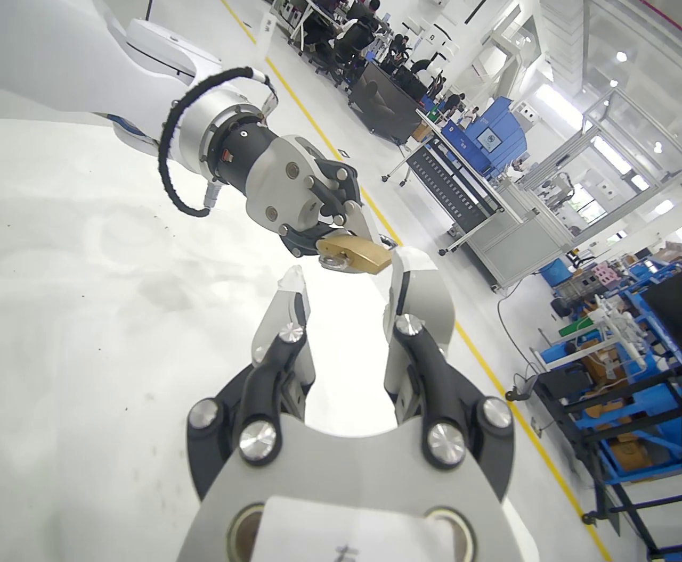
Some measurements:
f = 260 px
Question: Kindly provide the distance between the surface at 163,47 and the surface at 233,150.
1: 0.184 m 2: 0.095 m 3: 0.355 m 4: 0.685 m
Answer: 2: 0.095 m

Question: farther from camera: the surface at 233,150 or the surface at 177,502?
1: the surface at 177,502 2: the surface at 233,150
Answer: 1: the surface at 177,502

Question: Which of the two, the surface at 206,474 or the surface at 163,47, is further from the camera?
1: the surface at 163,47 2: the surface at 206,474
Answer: 1: the surface at 163,47

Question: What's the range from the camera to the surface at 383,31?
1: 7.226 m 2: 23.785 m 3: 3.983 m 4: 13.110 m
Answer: 3: 3.983 m

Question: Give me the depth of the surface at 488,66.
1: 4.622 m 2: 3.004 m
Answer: 1: 4.622 m

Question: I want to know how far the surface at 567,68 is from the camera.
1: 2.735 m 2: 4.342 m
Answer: 2: 4.342 m

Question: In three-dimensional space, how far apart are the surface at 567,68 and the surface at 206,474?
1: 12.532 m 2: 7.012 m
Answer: 2: 7.012 m

